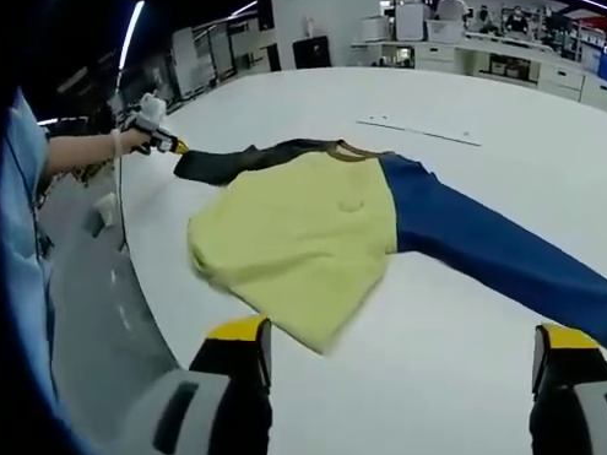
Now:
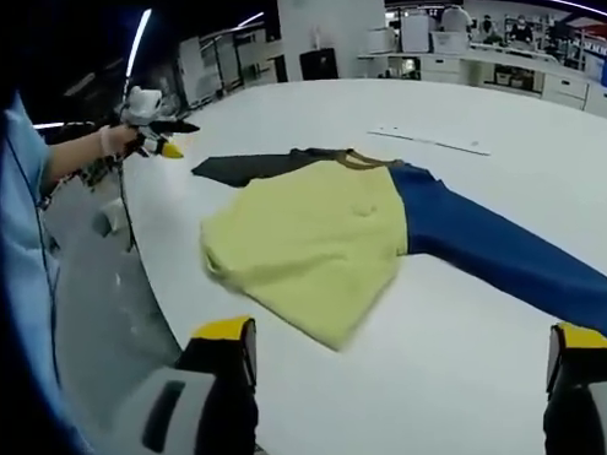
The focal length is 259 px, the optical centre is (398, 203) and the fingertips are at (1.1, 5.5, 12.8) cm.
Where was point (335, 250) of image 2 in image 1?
[322, 248]
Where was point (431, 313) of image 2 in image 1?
[420, 314]
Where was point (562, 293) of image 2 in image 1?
[557, 294]
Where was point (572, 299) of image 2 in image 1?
[567, 300]
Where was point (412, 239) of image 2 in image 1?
[402, 236]
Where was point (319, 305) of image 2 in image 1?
[305, 305]
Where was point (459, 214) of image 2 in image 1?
[451, 209]
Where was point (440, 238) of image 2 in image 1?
[431, 235]
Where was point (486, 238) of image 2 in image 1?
[478, 235]
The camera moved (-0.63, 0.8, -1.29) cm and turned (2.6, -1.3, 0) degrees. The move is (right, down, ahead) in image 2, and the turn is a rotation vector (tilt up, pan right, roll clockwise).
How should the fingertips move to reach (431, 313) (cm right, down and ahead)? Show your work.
Same point in image 1: (420, 314)
Lens distortion: small
With the camera's turn undone = (420, 314) rotated by (-2.6, 1.3, 0) degrees = (426, 328)
Parallax in y = 328 - 313 = 15 px
Pixels from centre = 328 - 203 = 125 px
Depth = (focal length · move down - pixels from centre · move ahead) / parallax = (259 · 0.8 - 125 · (-1.29)) / 15 = (207.2 - (-161.25)) / 15 = 368.45 / 15 = 24.6 cm
Right of the camera ≈ 3.3 cm
Down from the camera ≈ 11.1 cm
Offset = (right, down, depth) - fingertips = (3.3, 11.1, 24.6) - (1.1, 5.5, 12.8) = (2.2, 5.6, 11.8) cm
Would the fingertips close on that exact spot? no
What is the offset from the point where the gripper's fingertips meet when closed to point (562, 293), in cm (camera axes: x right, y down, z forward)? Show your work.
Same point in image 1: (557, 294)
Lens distortion: too large to triangulate
Estimated depth ≈ 23.4 cm
Right of the camera ≈ 18.2 cm
Down from the camera ≈ 10.0 cm
Offset = (right, down, depth) - fingertips = (18.2, 10.0, 23.4) - (1.1, 5.5, 12.8) = (17.1, 4.5, 10.6) cm
Would the fingertips close on that exact spot? no
